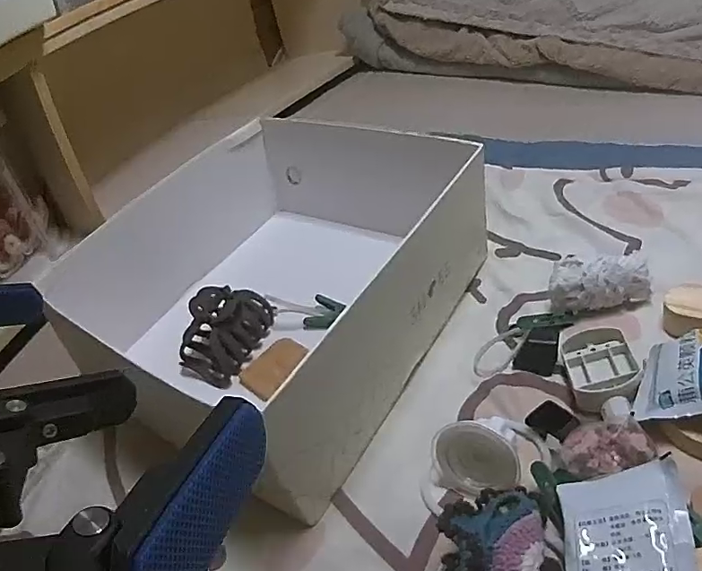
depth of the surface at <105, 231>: 0.446 m
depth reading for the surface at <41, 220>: 0.685 m
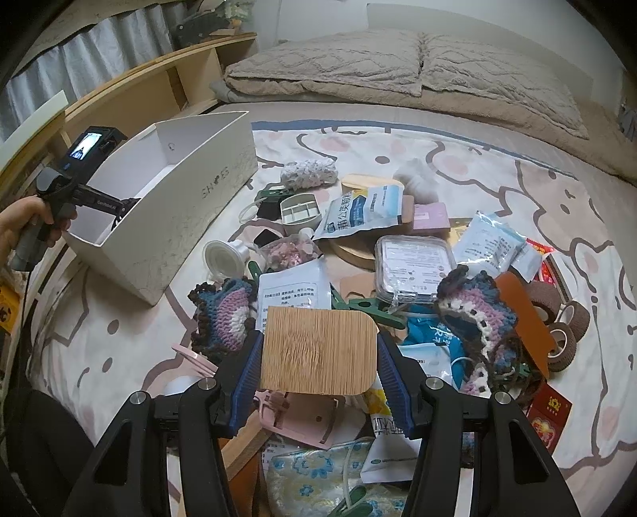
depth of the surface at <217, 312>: 0.192 m
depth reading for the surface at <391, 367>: 0.089 m
